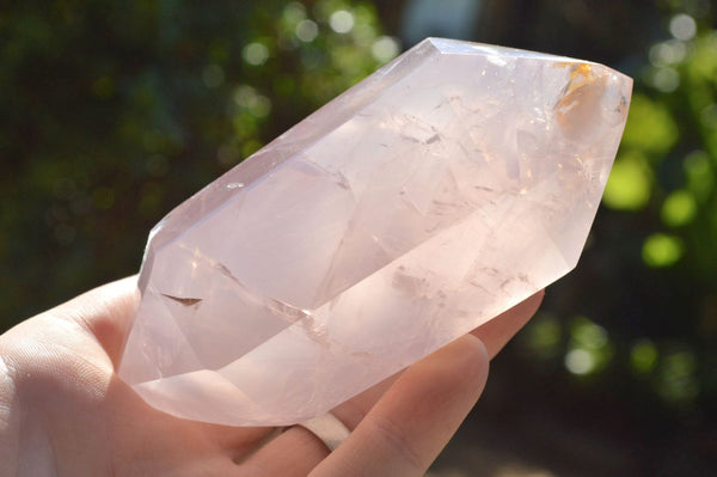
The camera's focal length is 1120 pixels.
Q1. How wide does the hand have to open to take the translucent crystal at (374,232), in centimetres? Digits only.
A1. 5.8

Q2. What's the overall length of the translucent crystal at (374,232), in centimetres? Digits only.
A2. 13.0

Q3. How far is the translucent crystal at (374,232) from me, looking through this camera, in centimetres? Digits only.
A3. 24.8

